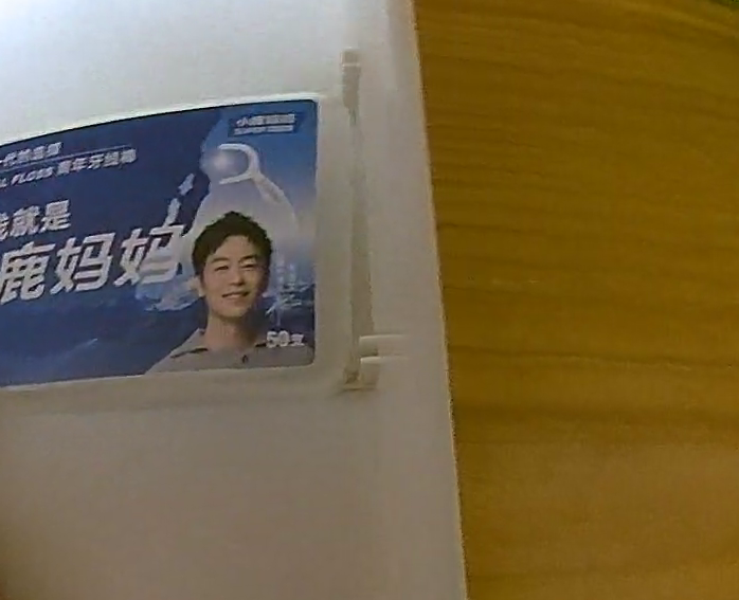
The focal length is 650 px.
From the look of it, point (312, 148) is 0.12 metres from the camera.
Point (94, 285) is at a depth of 0.12 metres.
Along the camera's viewing axis, point (10, 277) is 0.12 metres out.
Measured from the camera, point (580, 533) is 0.14 metres away.
Point (618, 492) lies at roughly 0.15 metres from the camera.
